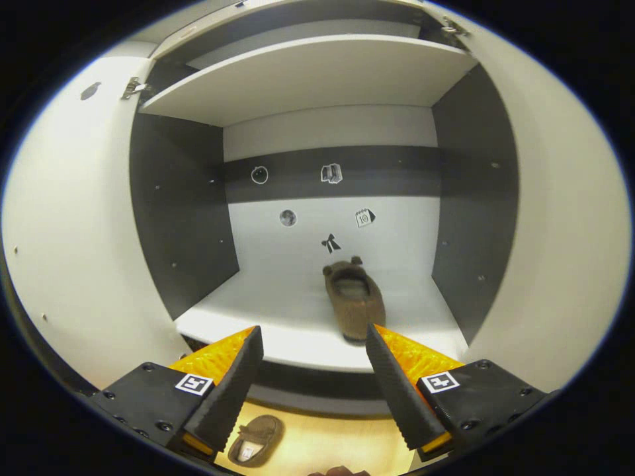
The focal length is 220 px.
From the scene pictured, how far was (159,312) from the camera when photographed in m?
0.27

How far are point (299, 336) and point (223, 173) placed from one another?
45.6 cm

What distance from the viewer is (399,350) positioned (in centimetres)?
10.1

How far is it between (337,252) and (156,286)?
388mm

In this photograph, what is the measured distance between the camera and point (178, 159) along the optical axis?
1.073 feet

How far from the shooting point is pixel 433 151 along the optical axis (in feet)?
1.20

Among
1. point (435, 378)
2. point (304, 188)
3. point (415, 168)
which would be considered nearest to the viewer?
point (435, 378)

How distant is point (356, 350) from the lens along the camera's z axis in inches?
9.99

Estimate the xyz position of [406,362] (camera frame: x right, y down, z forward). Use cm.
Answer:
(4.8, 7.4, 8.7)

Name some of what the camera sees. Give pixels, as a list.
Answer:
- floor [335, 439]

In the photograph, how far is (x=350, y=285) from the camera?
34.7 cm

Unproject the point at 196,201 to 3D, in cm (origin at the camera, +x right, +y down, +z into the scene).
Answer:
(-25.7, -9.0, 39.1)

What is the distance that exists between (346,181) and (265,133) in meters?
0.23

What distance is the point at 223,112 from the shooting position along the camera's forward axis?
343 millimetres

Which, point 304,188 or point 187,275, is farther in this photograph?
point 304,188

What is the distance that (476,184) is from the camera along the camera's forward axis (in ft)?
0.74

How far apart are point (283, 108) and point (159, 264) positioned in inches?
17.10

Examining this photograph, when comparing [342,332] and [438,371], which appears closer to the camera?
[438,371]
